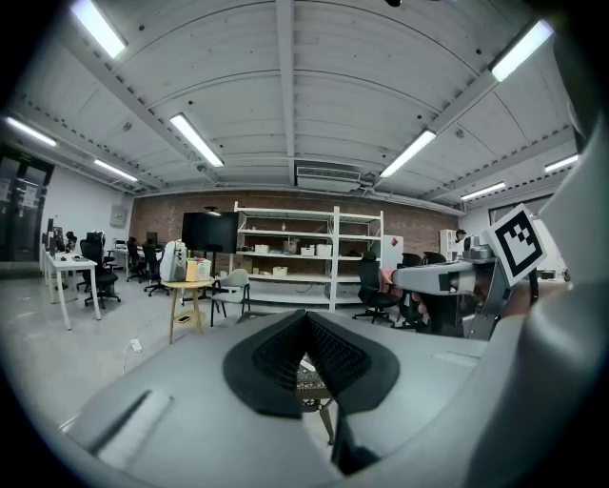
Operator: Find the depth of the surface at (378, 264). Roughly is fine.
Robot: 8 feet
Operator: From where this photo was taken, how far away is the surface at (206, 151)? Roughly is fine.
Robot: 6 feet
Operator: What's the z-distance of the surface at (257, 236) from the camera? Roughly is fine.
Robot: 11 feet
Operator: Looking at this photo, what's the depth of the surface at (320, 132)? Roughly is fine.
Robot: 6 feet
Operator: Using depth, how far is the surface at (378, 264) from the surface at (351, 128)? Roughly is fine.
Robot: 8 feet
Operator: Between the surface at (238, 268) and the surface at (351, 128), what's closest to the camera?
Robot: the surface at (351, 128)
